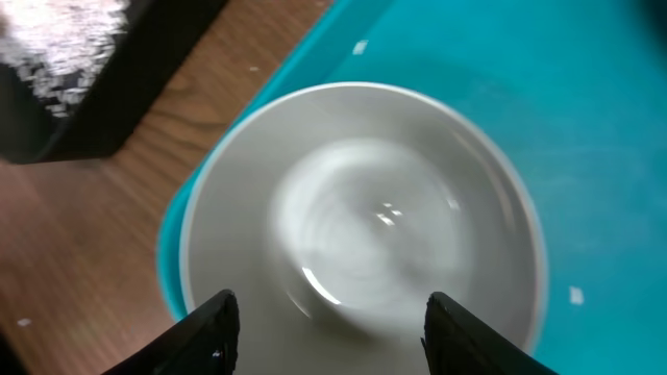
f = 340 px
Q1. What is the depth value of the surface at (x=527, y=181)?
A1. 14.0cm from the camera.

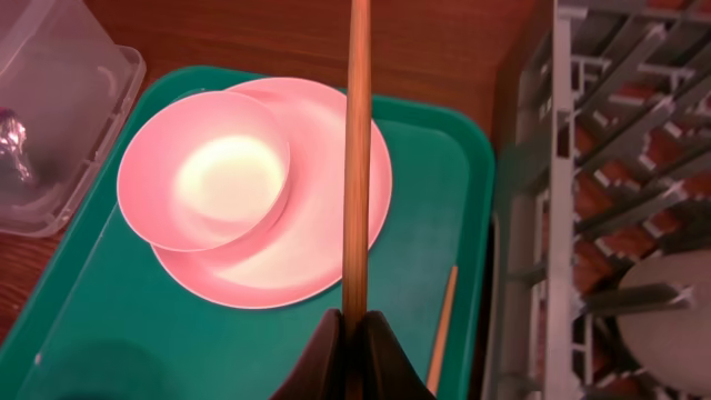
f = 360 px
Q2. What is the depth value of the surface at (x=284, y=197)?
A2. 26.3cm from the camera.

